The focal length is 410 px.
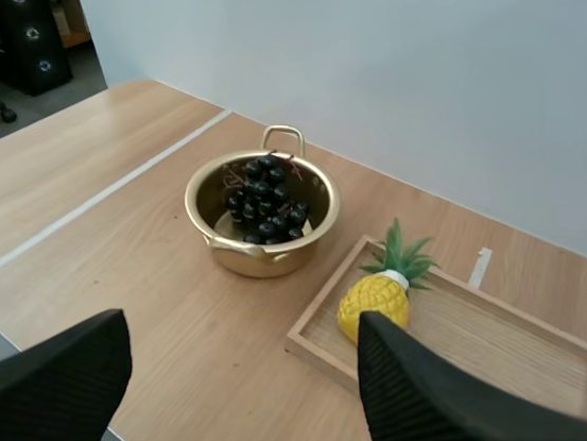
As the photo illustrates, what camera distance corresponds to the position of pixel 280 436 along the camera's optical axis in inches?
13.26

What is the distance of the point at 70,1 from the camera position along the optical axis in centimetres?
224.3

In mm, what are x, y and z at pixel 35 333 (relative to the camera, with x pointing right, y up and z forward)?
(-247, -108, 391)

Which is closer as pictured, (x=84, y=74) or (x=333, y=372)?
(x=333, y=372)

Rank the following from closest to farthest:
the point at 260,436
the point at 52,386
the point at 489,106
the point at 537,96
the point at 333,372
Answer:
the point at 52,386
the point at 260,436
the point at 333,372
the point at 537,96
the point at 489,106

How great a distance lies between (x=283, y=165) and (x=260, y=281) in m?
0.14

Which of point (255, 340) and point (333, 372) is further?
point (255, 340)

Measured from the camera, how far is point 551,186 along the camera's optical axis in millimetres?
474

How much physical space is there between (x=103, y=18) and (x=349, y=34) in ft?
1.62

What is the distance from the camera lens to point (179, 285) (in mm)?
439

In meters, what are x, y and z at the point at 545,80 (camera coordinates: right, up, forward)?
(0.256, 0.143, 0.414)

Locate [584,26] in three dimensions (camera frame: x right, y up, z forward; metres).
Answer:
(0.266, 0.178, 0.371)

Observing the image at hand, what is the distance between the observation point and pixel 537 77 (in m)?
0.42

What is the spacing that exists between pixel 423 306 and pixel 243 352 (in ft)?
0.62

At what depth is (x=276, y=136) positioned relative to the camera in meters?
0.65

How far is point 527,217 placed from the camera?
513mm

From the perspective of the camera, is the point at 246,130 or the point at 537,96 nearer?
the point at 537,96

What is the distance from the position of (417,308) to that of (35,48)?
2268mm

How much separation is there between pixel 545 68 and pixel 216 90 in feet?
1.56

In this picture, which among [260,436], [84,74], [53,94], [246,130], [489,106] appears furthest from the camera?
[84,74]

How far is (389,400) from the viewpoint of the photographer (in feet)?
0.29

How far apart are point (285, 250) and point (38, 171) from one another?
0.39 m

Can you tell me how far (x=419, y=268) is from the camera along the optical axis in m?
0.39
